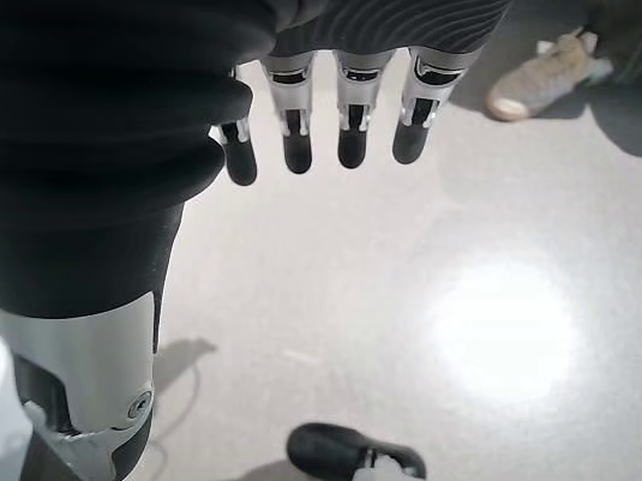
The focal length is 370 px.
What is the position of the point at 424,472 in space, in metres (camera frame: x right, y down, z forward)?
(0.149, 0.334, 0.546)

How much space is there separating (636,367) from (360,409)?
42.2 centimetres

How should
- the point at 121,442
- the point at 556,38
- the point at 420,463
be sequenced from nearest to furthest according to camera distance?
the point at 121,442 < the point at 420,463 < the point at 556,38

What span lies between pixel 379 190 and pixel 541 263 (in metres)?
0.300

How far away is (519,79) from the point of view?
2.203ft

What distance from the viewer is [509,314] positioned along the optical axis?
601 millimetres

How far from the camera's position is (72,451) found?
71mm

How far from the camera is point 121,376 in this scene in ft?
0.216

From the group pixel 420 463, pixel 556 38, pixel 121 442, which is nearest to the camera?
pixel 121 442

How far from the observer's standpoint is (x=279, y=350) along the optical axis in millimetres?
620

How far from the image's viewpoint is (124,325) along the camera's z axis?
61 mm

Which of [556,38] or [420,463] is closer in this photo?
[420,463]

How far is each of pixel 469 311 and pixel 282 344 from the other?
0.313 meters

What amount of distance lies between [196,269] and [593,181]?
73.5 centimetres

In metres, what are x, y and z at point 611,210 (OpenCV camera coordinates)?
(0.506, -0.053, 0.639)

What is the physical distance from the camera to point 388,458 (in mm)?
544

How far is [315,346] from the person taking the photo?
617 millimetres

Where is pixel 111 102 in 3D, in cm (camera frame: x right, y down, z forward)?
(-2.4, -1.6, 4.2)

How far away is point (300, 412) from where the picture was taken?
0.589 metres

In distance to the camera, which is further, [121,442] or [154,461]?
[154,461]

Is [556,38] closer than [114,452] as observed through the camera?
No

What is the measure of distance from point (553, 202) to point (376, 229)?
0.318 metres

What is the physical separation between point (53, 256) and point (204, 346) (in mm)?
632
